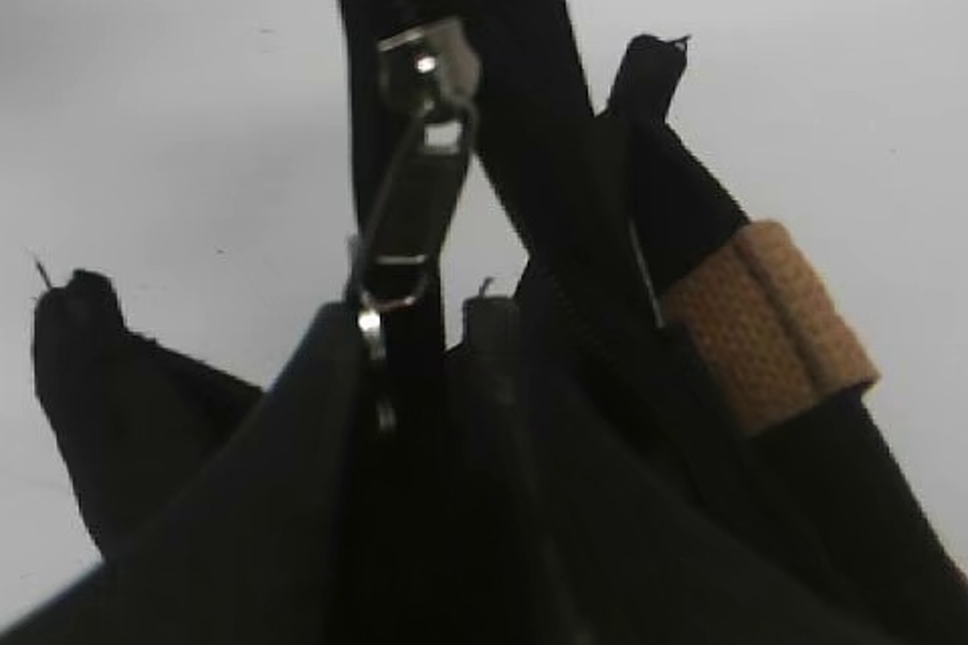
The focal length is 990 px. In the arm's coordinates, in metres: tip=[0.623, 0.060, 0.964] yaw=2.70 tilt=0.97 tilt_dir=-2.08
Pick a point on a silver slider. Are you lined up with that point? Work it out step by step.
Silver slider: at (429, 61)
Spot straight below the gripper: (419, 386)
Offset right in the image ~ -0.004 m
Offset up in the image ~ 0.019 m
Image right, in the arm's axes = (cos(yaw), sin(yaw)) = (cos(2.70), sin(2.70)) = (-0.904, 0.427)
Image up, in the arm's axes = (-sin(yaw), cos(yaw)) = (-0.427, -0.904)
Move = offset right * image right + offset up * image up = -0.004 * (-0.904, 0.427) + 0.019 * (-0.427, -0.904) = (-0.004, -0.019) m
New position = tip + move = (0.623, 0.060) + (-0.004, -0.019) = (0.619, 0.041) m
Distance to move = sqrt((-0.004)**2 + (-0.019)**2) = 0.019 m
Lined up (within 0.02 m)? 0.019 < 0.02, so yes
